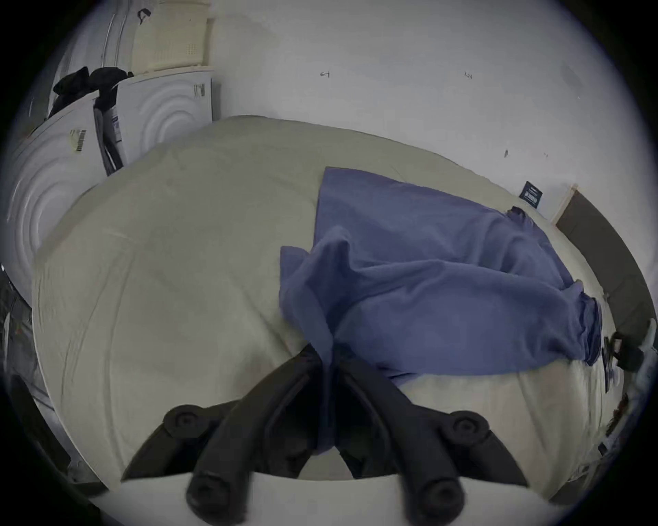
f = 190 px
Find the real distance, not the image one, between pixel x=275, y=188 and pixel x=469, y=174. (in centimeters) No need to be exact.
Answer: 84 centimeters
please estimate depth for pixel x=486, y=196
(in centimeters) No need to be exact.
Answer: 43 centimeters
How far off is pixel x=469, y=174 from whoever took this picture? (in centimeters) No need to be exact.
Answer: 64 centimeters
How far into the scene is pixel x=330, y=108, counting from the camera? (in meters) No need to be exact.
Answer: 0.74 meters
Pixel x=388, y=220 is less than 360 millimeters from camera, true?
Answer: yep
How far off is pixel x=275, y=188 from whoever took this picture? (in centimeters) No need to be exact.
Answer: 24 centimeters
